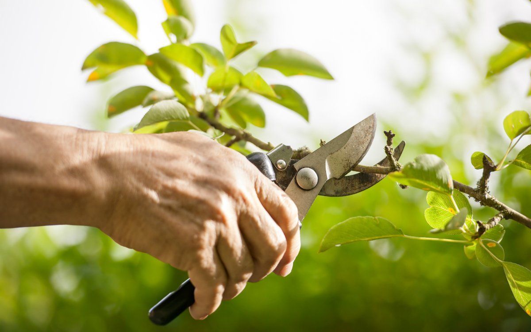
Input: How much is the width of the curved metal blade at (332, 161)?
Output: About 2.6 cm across.
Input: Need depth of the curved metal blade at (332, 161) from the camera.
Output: Its depth is about 45.3 cm.
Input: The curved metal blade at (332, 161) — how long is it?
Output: About 8.3 cm, I think.
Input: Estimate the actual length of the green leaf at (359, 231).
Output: It's about 5.0 cm long.
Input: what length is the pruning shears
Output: My estimate is 21.0 cm.
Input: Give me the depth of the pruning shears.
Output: About 45.7 cm.
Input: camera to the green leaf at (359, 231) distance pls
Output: About 40.3 cm.
